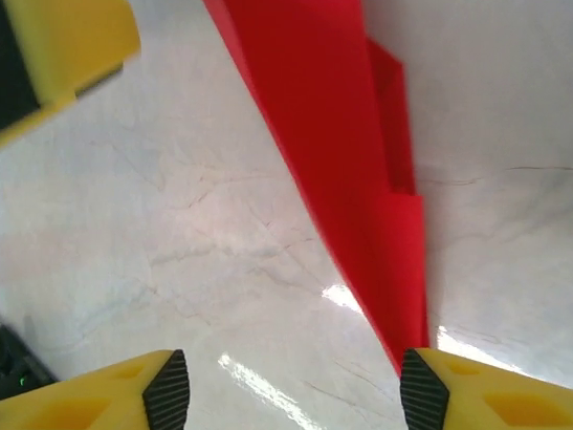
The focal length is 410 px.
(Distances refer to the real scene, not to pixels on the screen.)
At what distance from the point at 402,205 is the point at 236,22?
10.9cm

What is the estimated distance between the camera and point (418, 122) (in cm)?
14.6

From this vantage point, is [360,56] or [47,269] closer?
[360,56]

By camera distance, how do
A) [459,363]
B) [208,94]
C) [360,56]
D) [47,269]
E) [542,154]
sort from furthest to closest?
[47,269] → [208,94] → [360,56] → [542,154] → [459,363]

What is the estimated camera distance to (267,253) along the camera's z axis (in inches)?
7.84

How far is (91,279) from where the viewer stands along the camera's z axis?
315 millimetres

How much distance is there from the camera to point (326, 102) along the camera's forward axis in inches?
6.43

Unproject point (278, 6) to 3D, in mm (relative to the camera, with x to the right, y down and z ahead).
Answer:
(-3, -87, 170)

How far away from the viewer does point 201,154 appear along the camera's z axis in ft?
0.717

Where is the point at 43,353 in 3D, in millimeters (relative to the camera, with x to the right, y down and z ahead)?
(-237, 136, 399)

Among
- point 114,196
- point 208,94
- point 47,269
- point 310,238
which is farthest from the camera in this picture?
point 47,269

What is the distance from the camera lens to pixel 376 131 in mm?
152

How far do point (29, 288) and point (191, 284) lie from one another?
251mm

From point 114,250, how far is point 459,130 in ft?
0.784

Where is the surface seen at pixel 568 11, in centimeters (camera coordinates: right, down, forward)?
(8.0, -5.8, 11.6)

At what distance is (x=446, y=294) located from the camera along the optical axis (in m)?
0.149

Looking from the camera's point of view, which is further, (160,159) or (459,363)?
(160,159)

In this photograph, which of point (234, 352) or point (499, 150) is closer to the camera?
point (499, 150)

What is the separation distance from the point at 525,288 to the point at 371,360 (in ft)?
0.225

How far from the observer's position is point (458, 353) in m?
0.149

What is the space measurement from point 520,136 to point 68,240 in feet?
1.063

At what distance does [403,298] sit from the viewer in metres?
0.153

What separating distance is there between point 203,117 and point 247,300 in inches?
3.83
